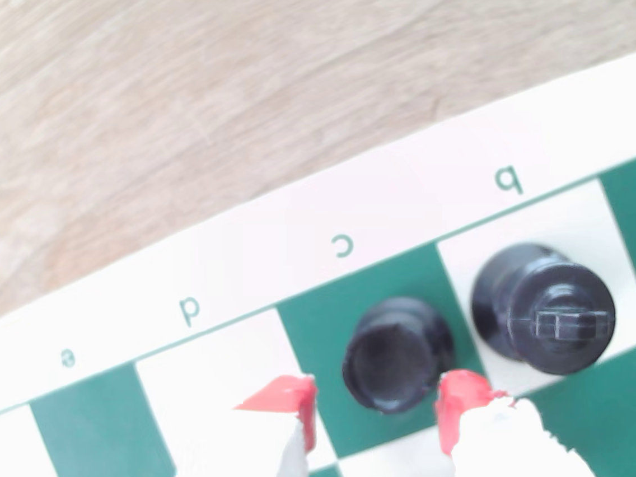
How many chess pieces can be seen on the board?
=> Two chess pieces
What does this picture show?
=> A gripper is reaching over a chessboard with dark pieces near its edge, and the board rests on a pale wood-grain surface.
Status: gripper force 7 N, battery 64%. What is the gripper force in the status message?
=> 7 N
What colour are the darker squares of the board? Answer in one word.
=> Green
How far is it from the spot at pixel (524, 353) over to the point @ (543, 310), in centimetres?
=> 0.7 centimeters
